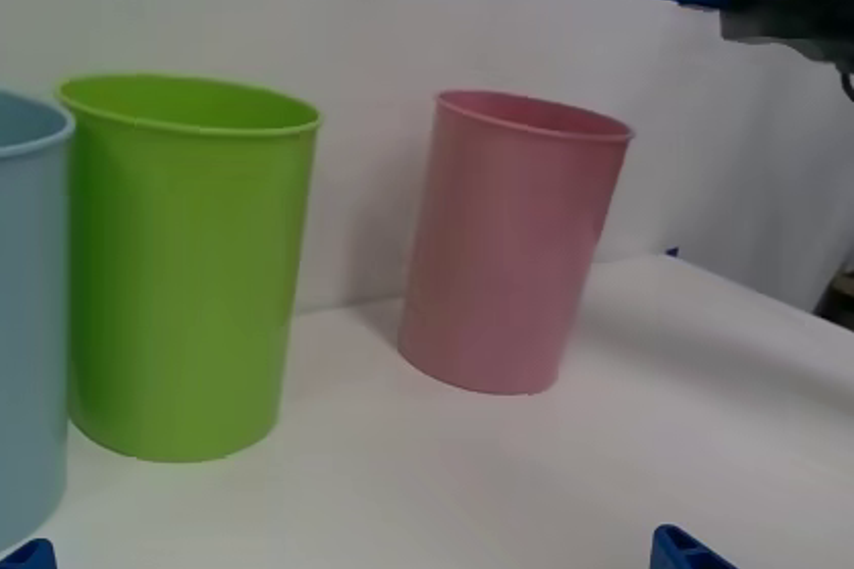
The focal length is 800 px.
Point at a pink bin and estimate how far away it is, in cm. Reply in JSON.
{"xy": [508, 247], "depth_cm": 58.6}
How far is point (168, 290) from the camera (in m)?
0.452
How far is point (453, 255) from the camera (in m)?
0.613
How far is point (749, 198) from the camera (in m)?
1.145
